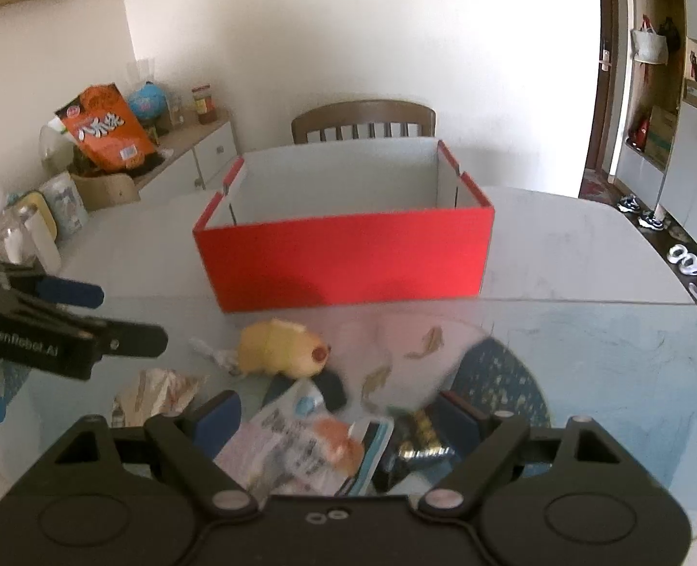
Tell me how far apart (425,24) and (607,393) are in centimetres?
111.2

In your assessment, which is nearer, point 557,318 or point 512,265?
point 557,318

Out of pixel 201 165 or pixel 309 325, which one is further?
pixel 201 165

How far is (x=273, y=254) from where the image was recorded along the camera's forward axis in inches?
12.95

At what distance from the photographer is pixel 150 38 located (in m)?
0.935

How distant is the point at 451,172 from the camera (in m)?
0.411

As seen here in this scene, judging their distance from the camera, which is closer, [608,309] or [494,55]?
[608,309]

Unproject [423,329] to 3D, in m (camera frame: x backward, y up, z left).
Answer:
(-0.344, -0.044, -0.073)

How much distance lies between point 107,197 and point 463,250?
767 mm

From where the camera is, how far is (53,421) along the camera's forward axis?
26.9cm

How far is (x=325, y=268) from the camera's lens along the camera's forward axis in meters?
0.342

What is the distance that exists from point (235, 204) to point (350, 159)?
16.8 centimetres

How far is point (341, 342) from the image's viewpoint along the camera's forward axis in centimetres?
33.9

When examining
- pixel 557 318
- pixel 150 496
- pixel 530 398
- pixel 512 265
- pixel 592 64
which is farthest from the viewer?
pixel 592 64

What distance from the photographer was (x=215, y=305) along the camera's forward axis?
39.3 centimetres

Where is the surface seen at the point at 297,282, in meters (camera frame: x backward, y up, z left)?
(-0.353, 0.001, 0.050)

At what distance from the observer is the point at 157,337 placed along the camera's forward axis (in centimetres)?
19.4

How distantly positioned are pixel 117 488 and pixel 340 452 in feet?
0.677

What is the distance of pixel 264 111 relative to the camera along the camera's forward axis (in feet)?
3.727

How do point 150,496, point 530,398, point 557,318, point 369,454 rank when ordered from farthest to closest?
1. point 557,318
2. point 530,398
3. point 369,454
4. point 150,496

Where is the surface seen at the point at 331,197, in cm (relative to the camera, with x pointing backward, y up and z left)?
(-51.5, 12.5, 2.4)

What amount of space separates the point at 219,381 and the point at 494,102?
3.871ft

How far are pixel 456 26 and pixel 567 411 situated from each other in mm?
1126
